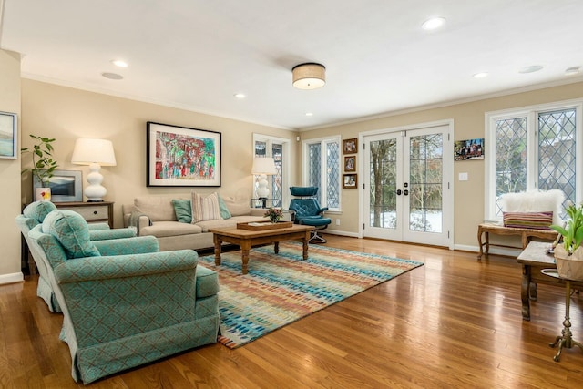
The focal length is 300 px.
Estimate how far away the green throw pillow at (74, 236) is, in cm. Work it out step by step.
Opposite edges: (51, 211), (97, 256)
Physical size ≈ 32.2 cm
Size in the image = √((97 - 51)² + (256 - 211)²) = 64 px
Distance = focal length × physical size / size in the image = 300 × 32.2 / 64 = 150.9 cm
